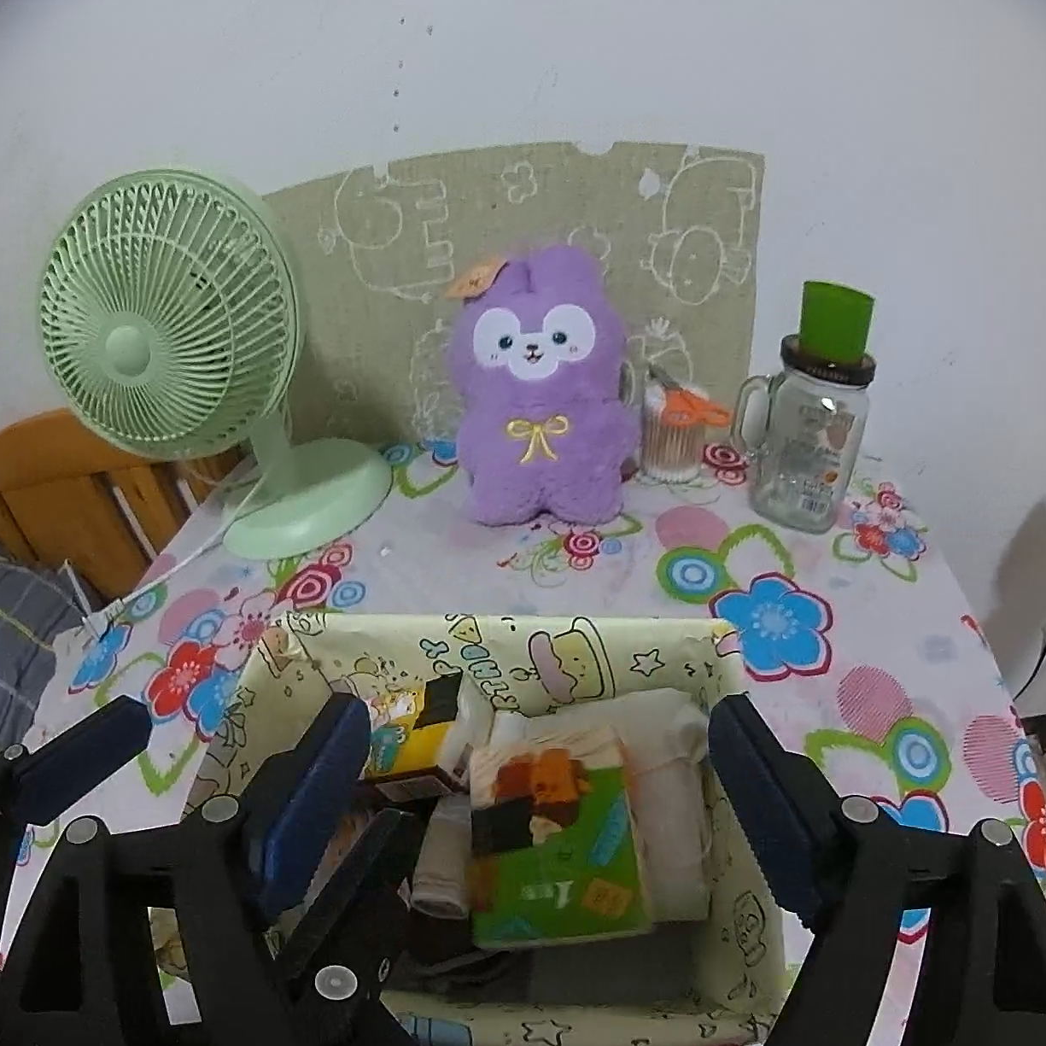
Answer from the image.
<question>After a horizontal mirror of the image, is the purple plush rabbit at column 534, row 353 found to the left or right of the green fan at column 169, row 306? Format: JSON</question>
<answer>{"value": "left"}</answer>
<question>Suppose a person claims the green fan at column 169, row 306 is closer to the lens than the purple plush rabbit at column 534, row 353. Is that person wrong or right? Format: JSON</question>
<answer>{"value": "right"}</answer>
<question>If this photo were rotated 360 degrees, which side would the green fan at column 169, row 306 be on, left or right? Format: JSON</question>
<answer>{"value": "left"}</answer>
